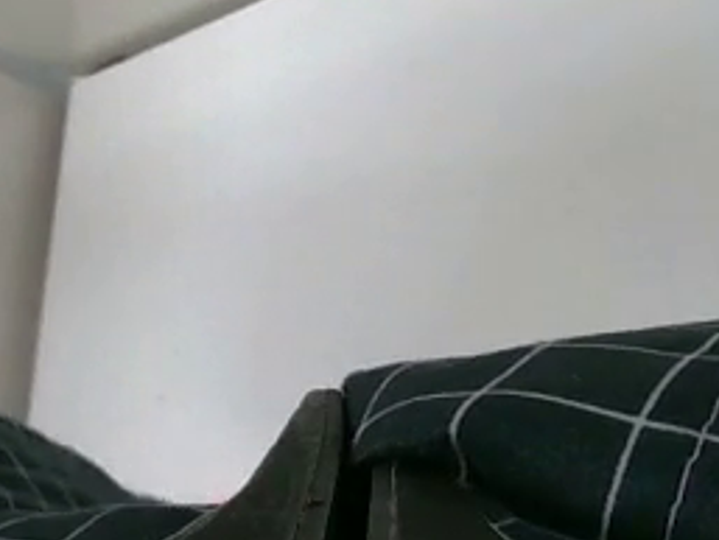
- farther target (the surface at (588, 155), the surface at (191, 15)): surface at (191, 15)
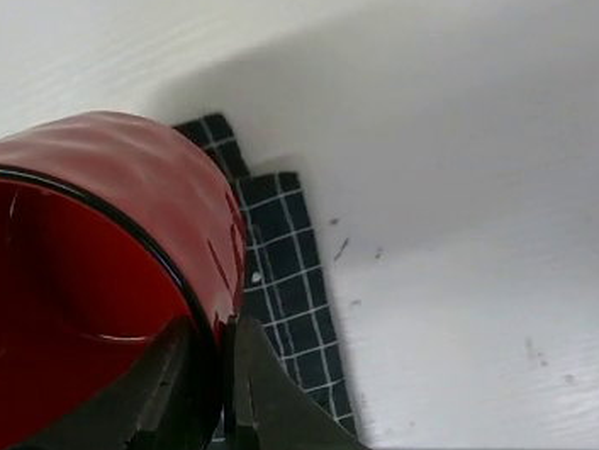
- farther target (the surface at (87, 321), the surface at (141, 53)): surface at (141, 53)
